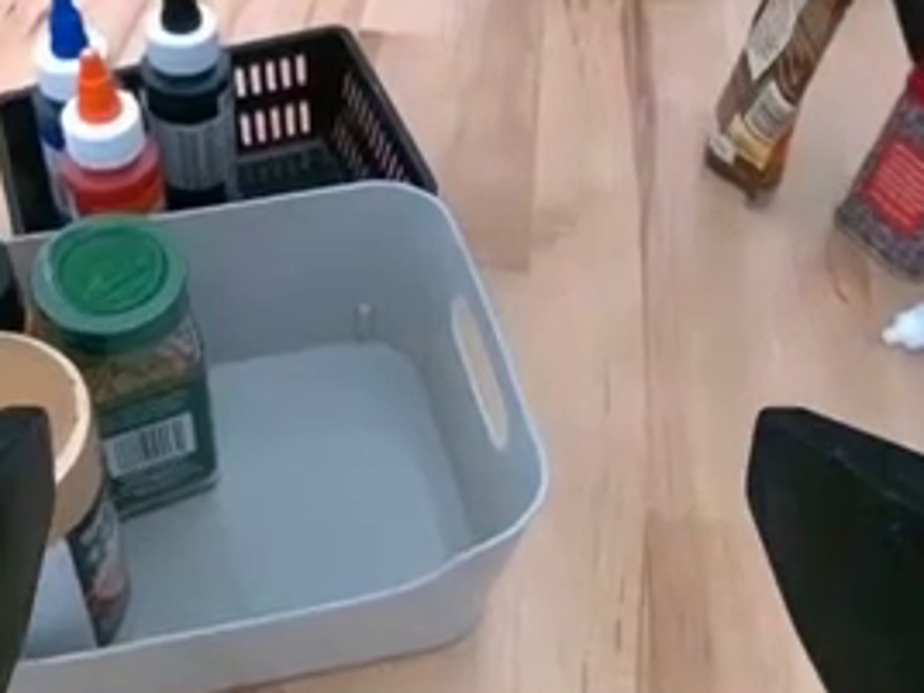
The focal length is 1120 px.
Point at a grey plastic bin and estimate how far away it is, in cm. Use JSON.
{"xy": [336, 449], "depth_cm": 40.3}
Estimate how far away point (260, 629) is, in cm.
31.2
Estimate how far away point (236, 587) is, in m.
0.369
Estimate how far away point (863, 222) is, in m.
0.462
